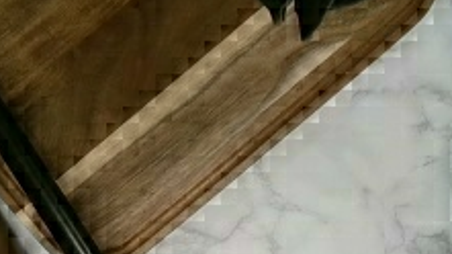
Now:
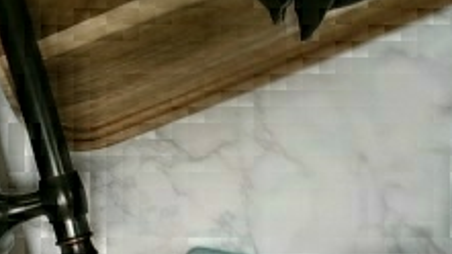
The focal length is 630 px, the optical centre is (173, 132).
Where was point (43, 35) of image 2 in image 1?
[59, 175]
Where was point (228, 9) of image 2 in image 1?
[210, 103]
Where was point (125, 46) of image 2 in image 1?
[130, 162]
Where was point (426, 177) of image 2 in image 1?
[426, 189]
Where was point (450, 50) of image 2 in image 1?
[407, 75]
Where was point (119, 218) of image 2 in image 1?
out of view
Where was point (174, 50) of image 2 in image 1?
[174, 152]
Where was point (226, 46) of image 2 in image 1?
[217, 134]
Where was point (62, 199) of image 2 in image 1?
out of view
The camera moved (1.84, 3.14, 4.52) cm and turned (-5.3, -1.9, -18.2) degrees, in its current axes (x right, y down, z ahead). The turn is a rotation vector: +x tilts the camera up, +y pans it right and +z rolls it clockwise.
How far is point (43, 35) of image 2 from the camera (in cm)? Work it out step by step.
Same point in image 1: (59, 175)
Lens distortion: small
Corrected for the turn = (59, 175) rotated by (5.3, 1.9, 18.2) degrees = (82, 83)
Shift in y = 83 - 35 = 48 px
Pixels from centre = 83 - 132 = -49 px
Depth = (focal length × move down - pixels from centre × move ahead) / shift = (630 × 3.14 - (-49) × 4.52) / 48 = (1978.2 - (-221.48)) / 48 = 2199.68 / 48 = 45.8 cm
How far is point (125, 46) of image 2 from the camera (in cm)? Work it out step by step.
Same point in image 1: (130, 162)
Lens distortion: small
Corrected for the turn = (130, 162) rotated by (5.3, 1.9, 18.2) degrees = (153, 93)
Shift in y = 93 - 46 = 47 px
Pixels from centre = 93 - 132 = -39 px
Depth = (focal length × move down - pixels from centre × move ahead) / shift = (630 × 3.14 - (-39) × 4.52) / 47 = (1978.2 - (-176.28)) / 47 = 2154.48 / 47 = 45.8 cm
